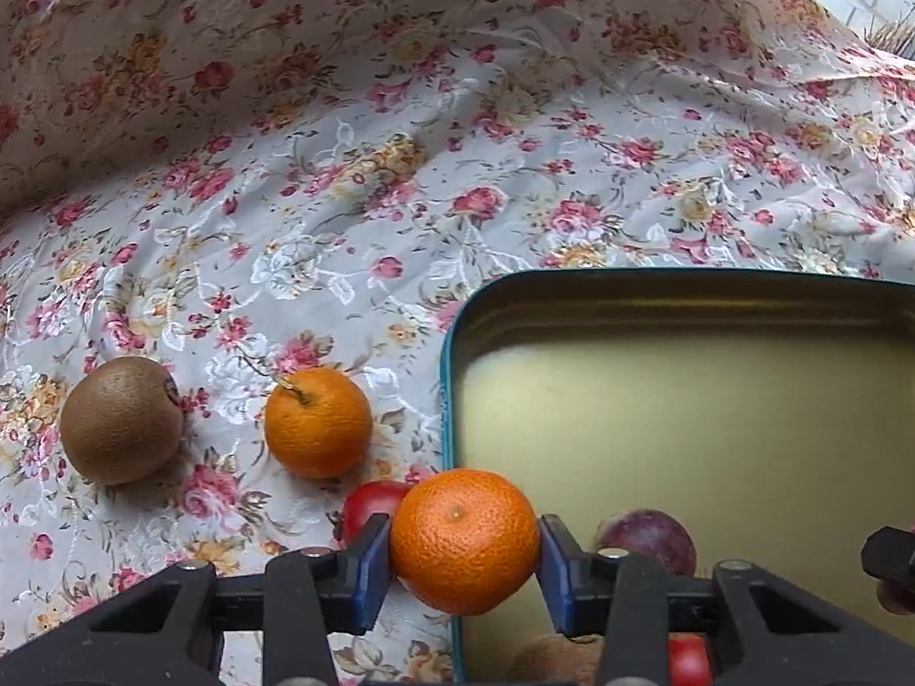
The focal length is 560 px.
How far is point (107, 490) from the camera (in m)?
0.214
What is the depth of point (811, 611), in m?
0.075
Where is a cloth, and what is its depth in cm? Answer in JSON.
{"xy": [236, 145], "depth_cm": 29.7}
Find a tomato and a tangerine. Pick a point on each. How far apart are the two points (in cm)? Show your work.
Tomato: pixel (382, 495), depth ≈ 19.6 cm
Tangerine: pixel (462, 532), depth ≈ 12.5 cm
Offset in the image plane ≈ 3.0 cm
Depth offset = 19.6 − 12.5 = 7.1 cm
Straight-line distance = √(offset in the image plane² + depth offset²) = √(3.0² + 7.1²) = 7.7 cm
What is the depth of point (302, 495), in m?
0.218
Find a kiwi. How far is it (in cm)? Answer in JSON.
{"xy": [123, 420], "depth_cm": 18.7}
